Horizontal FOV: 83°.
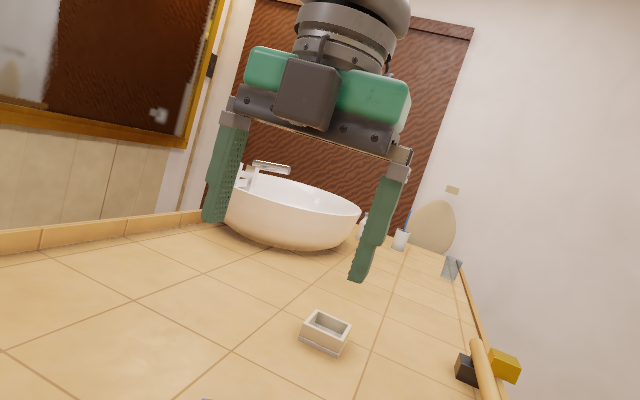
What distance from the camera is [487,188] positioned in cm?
220.8

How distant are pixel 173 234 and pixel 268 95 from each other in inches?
33.80

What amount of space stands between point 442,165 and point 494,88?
0.540 m

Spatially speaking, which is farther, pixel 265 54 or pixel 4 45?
pixel 4 45

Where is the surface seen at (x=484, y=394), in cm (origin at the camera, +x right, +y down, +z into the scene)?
(24.9, 29.4, 54.9)

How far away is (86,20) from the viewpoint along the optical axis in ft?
5.693

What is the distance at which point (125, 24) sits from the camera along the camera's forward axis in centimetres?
192.8

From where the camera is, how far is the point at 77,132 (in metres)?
1.859

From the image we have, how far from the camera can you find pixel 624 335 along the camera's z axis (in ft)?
6.660

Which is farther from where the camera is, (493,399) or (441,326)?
(441,326)

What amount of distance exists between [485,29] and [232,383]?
2382 mm

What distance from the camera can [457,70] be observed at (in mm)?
2217

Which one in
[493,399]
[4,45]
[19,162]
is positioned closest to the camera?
[493,399]

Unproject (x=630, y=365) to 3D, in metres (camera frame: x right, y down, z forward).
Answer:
(1.736, 0.925, 2.027)

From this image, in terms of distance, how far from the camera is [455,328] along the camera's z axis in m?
0.967

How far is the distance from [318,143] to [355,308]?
5.703 feet

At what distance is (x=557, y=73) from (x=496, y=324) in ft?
4.986

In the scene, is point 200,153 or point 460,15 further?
point 200,153

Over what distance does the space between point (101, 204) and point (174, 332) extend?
1954 millimetres

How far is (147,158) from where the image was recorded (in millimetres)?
2406

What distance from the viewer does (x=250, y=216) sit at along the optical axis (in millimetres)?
1078

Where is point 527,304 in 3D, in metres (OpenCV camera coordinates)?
(1.240, 0.625, 2.168)

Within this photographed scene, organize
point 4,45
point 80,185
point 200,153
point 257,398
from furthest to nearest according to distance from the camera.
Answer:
1. point 200,153
2. point 80,185
3. point 4,45
4. point 257,398
